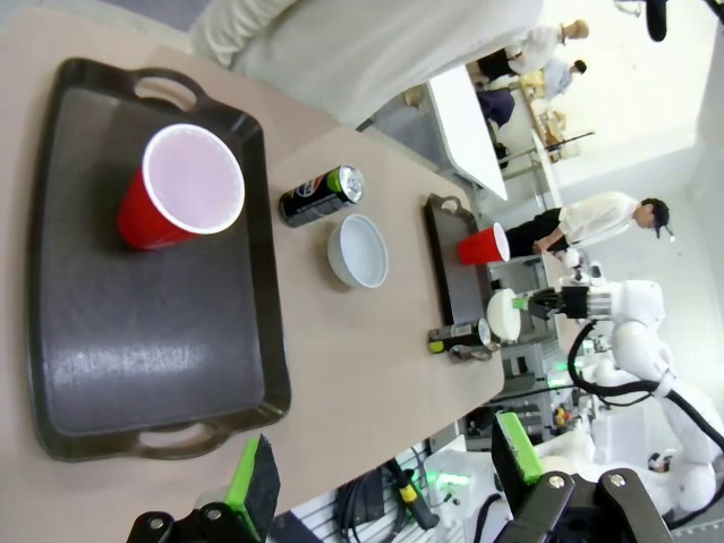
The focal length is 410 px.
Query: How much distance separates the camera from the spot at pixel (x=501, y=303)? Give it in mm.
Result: About 871 mm.
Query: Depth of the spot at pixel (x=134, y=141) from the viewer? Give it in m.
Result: Close to 0.376 m.
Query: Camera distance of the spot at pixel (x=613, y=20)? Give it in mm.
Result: Around 3091 mm.
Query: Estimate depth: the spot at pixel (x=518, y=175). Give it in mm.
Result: It's roughly 3966 mm from the lens.
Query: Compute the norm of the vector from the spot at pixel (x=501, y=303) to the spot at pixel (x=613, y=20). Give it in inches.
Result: Just about 163.2 in.
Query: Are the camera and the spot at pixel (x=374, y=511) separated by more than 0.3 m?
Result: yes
